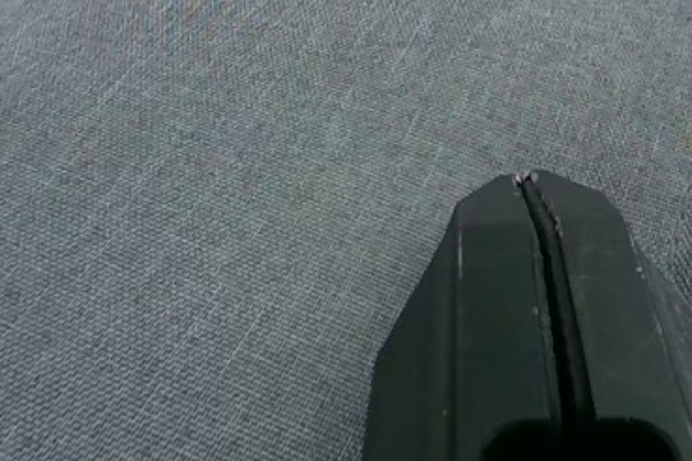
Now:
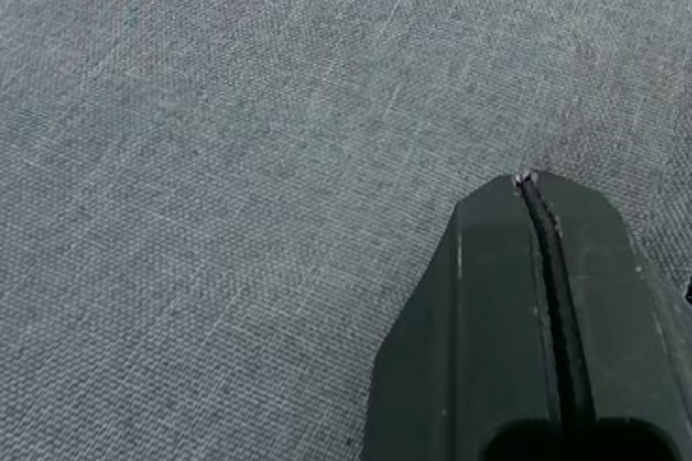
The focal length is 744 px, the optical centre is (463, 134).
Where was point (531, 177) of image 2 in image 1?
on the gripper
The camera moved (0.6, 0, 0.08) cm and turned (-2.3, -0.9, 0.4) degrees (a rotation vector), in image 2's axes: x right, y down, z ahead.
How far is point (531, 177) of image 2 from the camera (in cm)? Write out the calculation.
Same point in image 1: it moves with the camera, so can't triangulate
Estimated depth ≈ 8.9 cm
